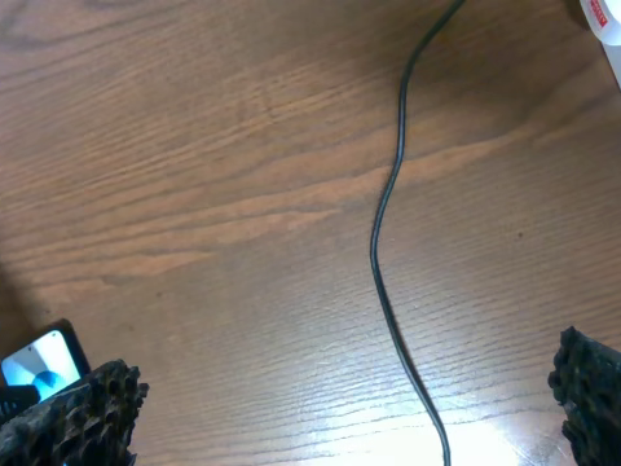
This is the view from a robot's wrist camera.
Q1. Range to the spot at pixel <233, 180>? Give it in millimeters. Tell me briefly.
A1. Along the camera's viewing axis, the spot at pixel <233, 180> is 328 mm out.

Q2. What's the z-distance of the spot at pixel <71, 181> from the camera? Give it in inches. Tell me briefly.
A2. Relative to the camera, the spot at pixel <71, 181> sits at a depth of 14.4 in.

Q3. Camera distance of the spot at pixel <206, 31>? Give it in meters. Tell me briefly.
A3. Looking through the camera, the spot at pixel <206, 31> is about 0.335 m away.

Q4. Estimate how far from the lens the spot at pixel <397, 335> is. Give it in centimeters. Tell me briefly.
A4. The camera is separated from the spot at pixel <397, 335> by 29.5 cm.

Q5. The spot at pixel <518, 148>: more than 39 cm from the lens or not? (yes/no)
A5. No.

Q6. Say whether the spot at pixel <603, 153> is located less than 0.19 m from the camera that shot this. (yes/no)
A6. No.

